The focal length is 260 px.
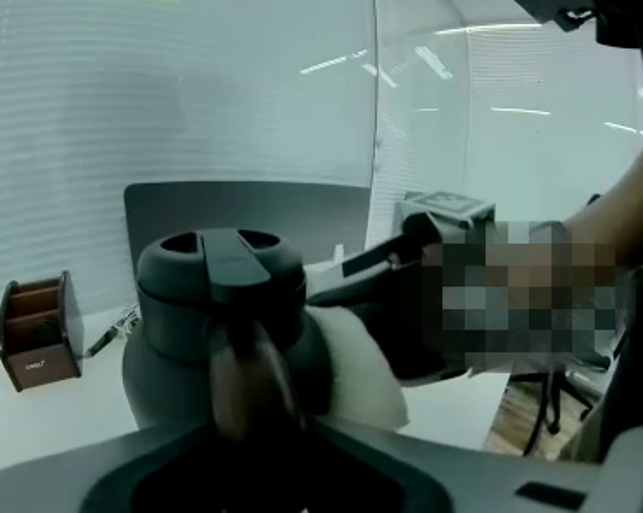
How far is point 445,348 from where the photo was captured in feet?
0.601

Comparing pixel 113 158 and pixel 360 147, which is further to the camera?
pixel 360 147

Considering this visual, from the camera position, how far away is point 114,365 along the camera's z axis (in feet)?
0.919

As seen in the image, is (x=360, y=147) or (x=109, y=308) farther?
(x=360, y=147)

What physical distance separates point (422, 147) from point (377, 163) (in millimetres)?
429

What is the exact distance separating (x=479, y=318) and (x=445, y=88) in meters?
1.708

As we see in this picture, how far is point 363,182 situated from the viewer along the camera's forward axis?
3.223 ft

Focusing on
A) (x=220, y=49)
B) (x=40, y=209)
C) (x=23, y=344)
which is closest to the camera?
(x=23, y=344)

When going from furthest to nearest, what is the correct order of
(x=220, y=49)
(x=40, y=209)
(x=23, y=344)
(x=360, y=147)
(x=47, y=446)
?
(x=360, y=147) > (x=220, y=49) > (x=40, y=209) > (x=23, y=344) > (x=47, y=446)

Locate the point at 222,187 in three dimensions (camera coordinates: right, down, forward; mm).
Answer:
(-216, -160, 551)

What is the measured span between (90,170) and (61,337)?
327 millimetres

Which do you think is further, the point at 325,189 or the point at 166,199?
the point at 325,189

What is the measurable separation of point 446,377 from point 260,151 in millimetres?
629

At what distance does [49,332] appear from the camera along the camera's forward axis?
0.220 meters

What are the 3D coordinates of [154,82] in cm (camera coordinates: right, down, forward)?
(-31.7, -37.4, 42.0)

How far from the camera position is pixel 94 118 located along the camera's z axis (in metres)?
0.352

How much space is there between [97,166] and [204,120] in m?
0.253

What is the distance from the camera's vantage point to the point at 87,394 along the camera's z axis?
0.218 meters

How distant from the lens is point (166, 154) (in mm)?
476

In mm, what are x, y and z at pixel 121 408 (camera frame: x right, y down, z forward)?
(-232, 181, 219)

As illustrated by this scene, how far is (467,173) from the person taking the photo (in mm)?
1816

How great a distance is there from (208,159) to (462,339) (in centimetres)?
58.4

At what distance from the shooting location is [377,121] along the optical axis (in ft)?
3.178
